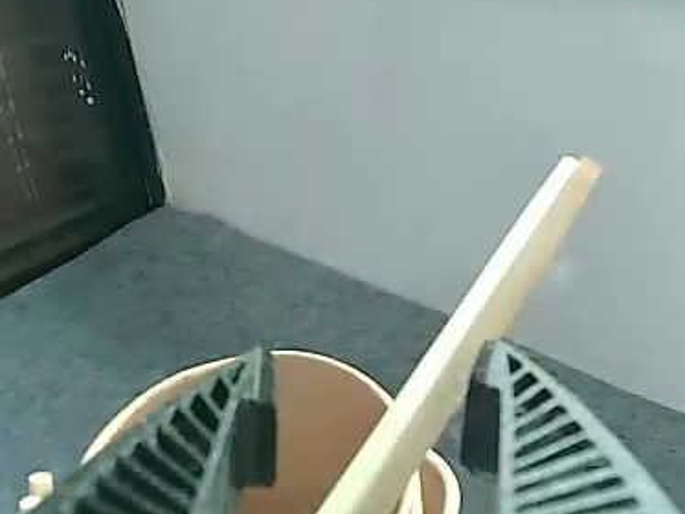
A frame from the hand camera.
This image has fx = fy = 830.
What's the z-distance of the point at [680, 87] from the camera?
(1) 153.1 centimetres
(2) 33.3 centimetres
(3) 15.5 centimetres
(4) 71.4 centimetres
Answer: (2) 33.3 centimetres
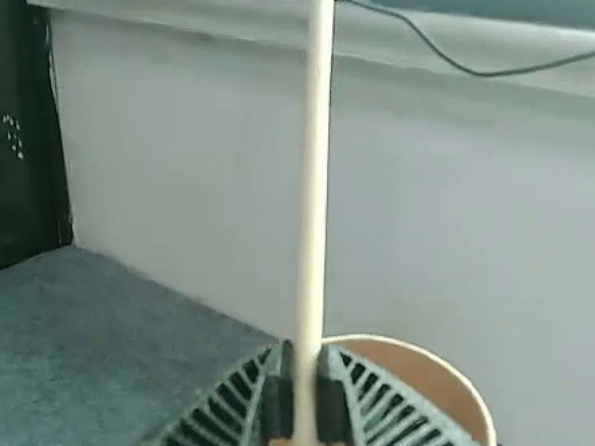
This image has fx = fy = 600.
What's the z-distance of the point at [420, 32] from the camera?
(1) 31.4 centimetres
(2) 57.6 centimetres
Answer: (1) 31.4 centimetres
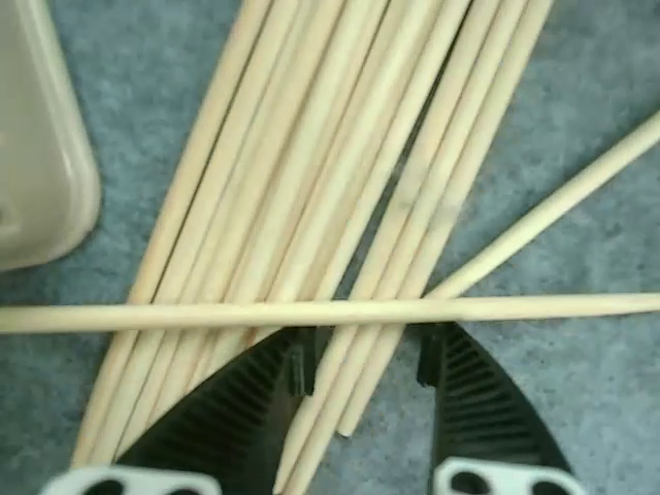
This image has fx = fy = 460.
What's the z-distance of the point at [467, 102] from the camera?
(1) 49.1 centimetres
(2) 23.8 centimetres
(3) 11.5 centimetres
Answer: (3) 11.5 centimetres
